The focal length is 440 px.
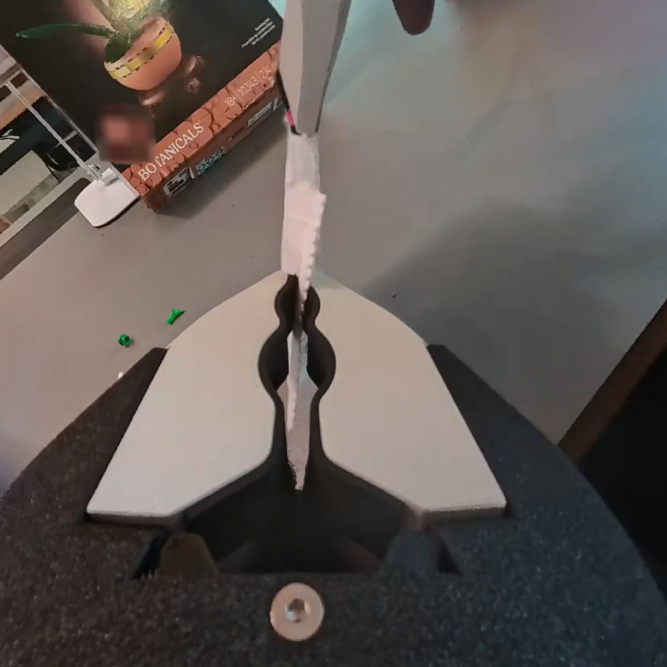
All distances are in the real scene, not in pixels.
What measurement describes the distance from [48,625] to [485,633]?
0.165 feet

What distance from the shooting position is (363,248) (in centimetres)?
23.6

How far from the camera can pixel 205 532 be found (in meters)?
0.067

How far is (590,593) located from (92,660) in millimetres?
58

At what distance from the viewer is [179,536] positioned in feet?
0.201

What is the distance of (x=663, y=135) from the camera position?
195 millimetres

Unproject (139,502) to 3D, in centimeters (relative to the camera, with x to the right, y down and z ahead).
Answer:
(-2.9, 2.5, 6.5)

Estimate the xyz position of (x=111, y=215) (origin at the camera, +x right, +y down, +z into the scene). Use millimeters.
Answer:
(-235, -125, 434)

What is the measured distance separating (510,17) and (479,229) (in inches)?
8.57

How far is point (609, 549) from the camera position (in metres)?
0.064

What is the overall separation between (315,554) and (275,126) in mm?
361

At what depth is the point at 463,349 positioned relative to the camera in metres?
0.176

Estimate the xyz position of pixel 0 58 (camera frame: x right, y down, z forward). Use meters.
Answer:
(-0.295, -0.244, 0.349)

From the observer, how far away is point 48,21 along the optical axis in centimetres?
30.0

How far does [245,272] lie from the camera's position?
10.75 inches

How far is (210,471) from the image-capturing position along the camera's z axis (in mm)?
70

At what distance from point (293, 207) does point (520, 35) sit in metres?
0.256

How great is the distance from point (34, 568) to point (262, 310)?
0.065 meters
